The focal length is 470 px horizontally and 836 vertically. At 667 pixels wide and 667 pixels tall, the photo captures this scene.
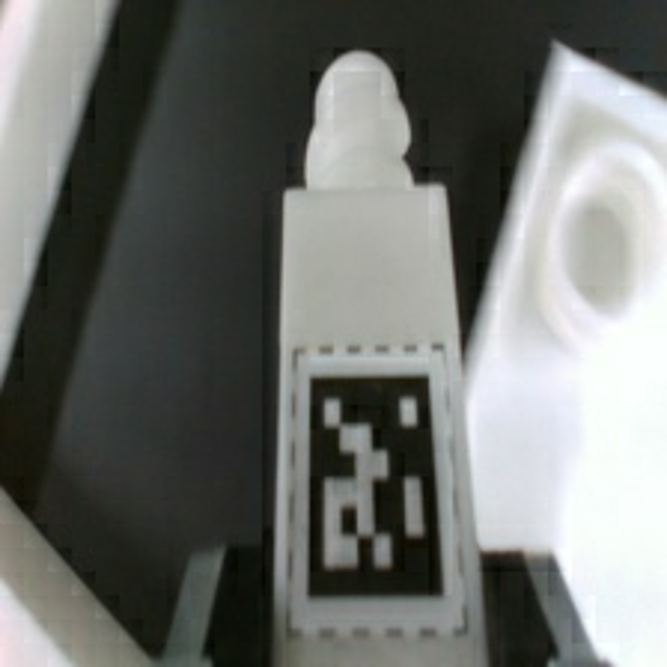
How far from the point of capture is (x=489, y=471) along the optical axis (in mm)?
168

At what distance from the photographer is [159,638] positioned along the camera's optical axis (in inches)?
7.60

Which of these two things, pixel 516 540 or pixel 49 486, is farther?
pixel 49 486

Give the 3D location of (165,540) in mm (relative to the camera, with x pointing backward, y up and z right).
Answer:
(-194, -49, -71)

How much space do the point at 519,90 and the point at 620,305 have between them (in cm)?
5.6

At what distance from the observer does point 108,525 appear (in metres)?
0.201

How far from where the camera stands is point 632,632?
156mm

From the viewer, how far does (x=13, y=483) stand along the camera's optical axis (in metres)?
0.213

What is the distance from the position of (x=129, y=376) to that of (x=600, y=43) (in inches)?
7.81

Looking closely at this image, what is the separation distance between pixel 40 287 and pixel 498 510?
0.672 feet

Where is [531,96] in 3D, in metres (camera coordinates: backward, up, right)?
(-0.174, 0.048, 0.071)

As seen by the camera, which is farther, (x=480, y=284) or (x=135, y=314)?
(x=135, y=314)

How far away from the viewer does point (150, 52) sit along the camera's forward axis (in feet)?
0.690

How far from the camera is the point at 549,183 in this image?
6.68 inches

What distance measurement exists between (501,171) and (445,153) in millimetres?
21

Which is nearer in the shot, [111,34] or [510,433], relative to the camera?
[510,433]

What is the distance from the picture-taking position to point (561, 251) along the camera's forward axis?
0.168 metres

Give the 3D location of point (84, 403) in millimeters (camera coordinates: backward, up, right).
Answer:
(-207, -18, -111)

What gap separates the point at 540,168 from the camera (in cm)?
17.0

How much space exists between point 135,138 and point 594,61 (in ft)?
0.609
